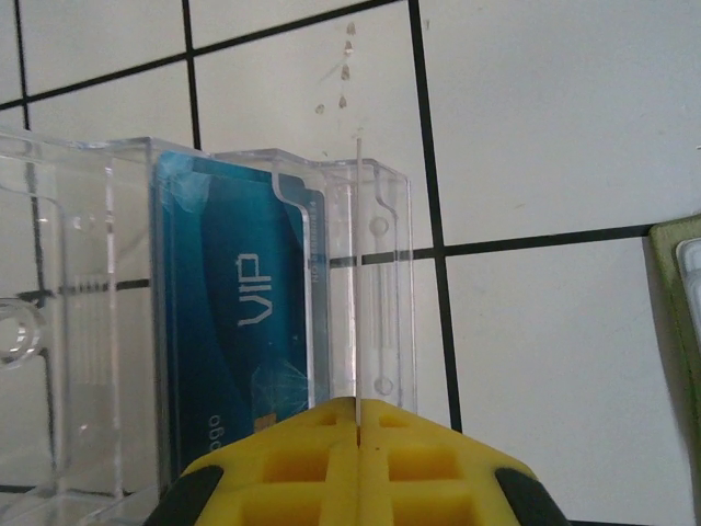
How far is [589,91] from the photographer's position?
14.7cm

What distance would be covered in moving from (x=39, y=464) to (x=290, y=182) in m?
0.21

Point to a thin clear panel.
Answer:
[359,274]

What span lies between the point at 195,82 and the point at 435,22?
0.346 ft

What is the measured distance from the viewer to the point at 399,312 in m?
0.17

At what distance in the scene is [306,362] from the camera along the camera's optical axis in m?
0.14

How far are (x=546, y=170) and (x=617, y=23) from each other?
0.05 m

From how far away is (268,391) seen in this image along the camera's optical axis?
0.13m

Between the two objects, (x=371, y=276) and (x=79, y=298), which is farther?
(x=79, y=298)

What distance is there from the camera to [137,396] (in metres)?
0.20

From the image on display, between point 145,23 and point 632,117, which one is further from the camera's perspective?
point 145,23

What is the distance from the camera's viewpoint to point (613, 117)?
14.5cm

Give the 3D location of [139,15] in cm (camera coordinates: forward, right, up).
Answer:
(20.0, -9.7, 11.6)

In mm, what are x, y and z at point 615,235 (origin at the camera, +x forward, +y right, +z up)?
(145, 90, 10)

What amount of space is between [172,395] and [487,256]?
112mm

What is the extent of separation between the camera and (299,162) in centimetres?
17.8

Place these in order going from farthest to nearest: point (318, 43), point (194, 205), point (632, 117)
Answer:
point (318, 43), point (632, 117), point (194, 205)

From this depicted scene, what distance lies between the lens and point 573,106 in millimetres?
148

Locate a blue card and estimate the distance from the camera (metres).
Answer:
[241,318], 0.121 metres
